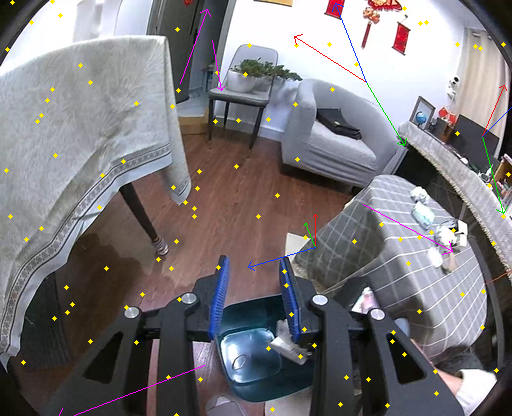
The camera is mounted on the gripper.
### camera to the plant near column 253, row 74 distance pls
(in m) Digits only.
1.03

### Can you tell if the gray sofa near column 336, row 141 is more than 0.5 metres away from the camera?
Yep.

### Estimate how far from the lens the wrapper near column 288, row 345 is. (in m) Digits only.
0.27

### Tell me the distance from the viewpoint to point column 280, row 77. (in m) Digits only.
1.35

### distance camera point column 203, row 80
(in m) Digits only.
2.65

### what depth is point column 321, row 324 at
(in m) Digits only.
0.07

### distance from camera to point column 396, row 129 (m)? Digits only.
1.38

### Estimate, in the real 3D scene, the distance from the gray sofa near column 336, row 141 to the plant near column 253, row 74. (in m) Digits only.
0.67

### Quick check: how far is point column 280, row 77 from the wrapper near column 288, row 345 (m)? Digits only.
1.72

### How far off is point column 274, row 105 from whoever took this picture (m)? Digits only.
1.52

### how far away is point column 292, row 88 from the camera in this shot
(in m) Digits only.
1.39

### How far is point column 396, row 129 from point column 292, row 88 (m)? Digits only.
1.06

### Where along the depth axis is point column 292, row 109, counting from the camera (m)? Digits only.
1.14

